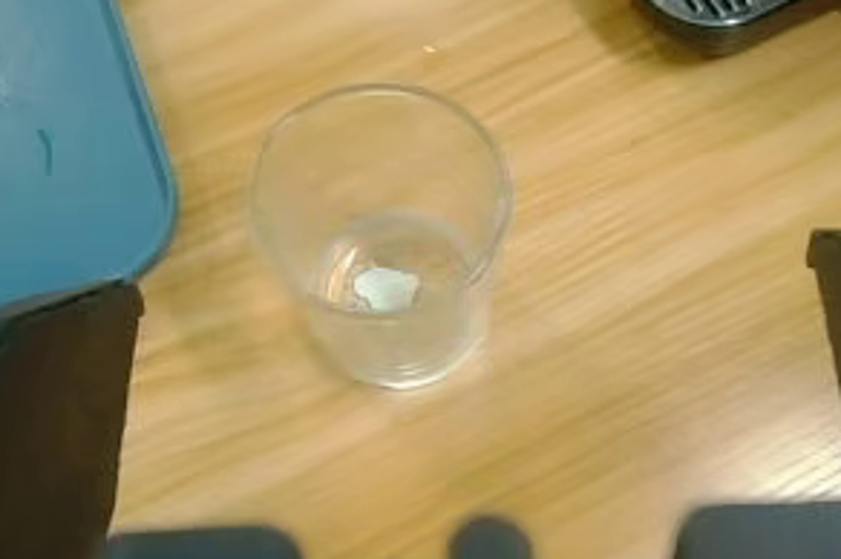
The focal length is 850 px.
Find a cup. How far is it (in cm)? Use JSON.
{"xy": [378, 203], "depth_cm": 30.8}
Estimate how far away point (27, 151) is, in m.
0.32
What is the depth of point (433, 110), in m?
0.24
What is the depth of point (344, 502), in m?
0.29
